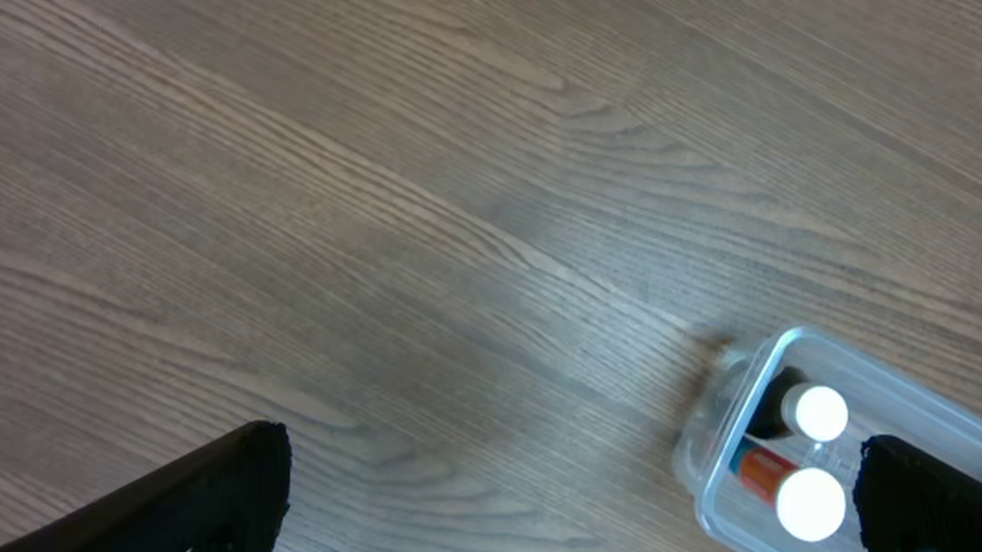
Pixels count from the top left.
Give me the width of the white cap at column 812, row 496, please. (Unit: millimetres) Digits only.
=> 35
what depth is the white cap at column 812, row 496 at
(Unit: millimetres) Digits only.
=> 293
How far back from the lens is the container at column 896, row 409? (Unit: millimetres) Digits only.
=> 443
